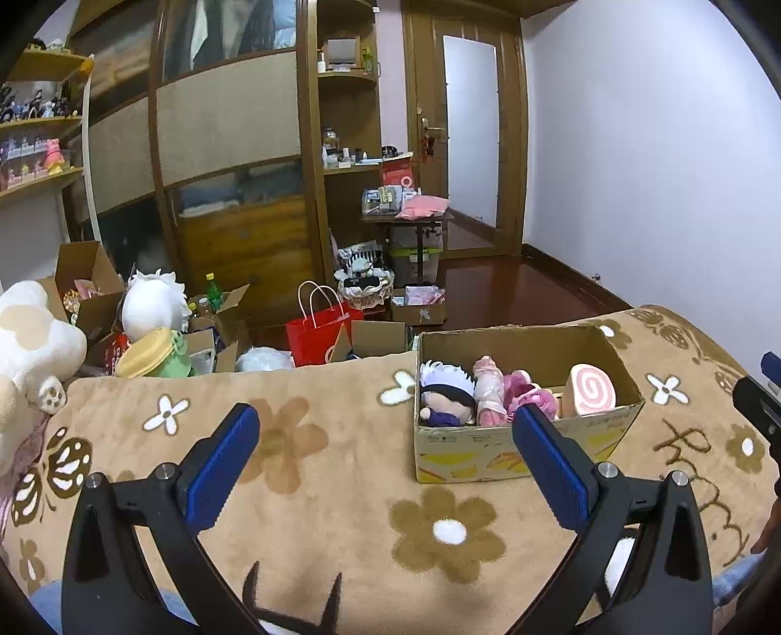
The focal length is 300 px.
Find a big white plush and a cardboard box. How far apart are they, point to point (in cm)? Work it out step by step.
Big white plush: pixel (155, 301), depth ≈ 67.3 cm
Cardboard box: pixel (410, 314), depth ≈ 131.3 cm
Difference in the image plane ≈ 76.2 cm
Depth difference = 131.3 − 67.3 = 64.0 cm
Straight-line distance = √(difference in the image plane² + depth difference²) = √(76.2² + 64.0²) = 99.5 cm
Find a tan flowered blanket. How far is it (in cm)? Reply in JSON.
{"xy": [326, 499], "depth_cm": 28.1}
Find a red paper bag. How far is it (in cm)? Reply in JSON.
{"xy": [313, 333], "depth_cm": 87.2}
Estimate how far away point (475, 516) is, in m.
0.256
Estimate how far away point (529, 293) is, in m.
1.693
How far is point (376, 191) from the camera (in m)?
1.264
